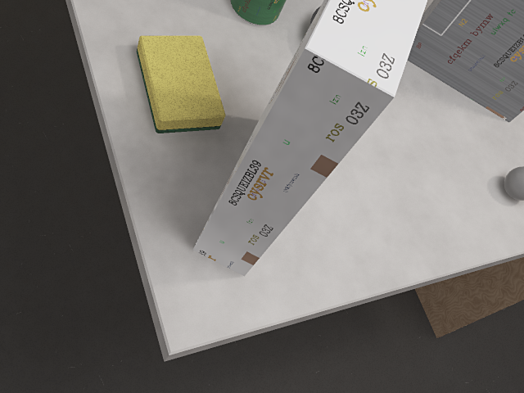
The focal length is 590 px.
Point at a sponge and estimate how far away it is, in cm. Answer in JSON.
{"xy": [179, 83], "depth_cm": 63.1}
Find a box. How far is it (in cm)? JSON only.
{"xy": [311, 123], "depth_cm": 37.2}
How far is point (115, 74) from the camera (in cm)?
64.3
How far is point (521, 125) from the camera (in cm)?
81.6
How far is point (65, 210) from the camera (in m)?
1.537
